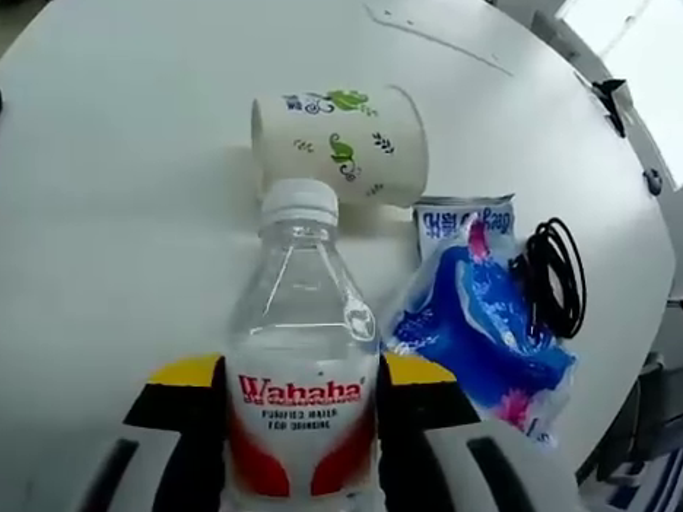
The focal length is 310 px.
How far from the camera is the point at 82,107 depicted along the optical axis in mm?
140

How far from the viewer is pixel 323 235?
0.352ft

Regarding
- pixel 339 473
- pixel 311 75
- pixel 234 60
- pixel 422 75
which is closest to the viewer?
pixel 339 473

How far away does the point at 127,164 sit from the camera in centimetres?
14.4

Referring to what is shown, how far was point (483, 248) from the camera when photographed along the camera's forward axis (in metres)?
0.193

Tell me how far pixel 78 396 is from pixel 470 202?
258 mm

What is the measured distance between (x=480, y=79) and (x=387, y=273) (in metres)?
0.345

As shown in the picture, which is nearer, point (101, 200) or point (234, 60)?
point (101, 200)

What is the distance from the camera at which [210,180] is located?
16.1 cm

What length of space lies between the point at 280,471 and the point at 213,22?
0.334 m

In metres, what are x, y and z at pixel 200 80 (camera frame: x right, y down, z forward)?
(-0.102, -0.128, 0.182)

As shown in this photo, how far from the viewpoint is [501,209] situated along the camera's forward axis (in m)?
0.208

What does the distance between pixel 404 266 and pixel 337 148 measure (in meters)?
0.088

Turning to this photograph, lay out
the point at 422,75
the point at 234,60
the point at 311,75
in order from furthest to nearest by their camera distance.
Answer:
the point at 422,75 > the point at 311,75 > the point at 234,60

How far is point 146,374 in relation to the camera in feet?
0.386

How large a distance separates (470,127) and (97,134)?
0.329 metres

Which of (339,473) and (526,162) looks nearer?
(339,473)

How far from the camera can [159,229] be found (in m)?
0.142

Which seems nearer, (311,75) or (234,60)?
(234,60)

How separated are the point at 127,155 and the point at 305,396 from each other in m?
0.167

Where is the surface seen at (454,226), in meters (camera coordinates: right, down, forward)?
(0.074, -0.017, 0.191)

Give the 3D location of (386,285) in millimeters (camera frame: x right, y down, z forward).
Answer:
(26, 17, 179)

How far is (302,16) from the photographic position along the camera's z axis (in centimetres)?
25.7
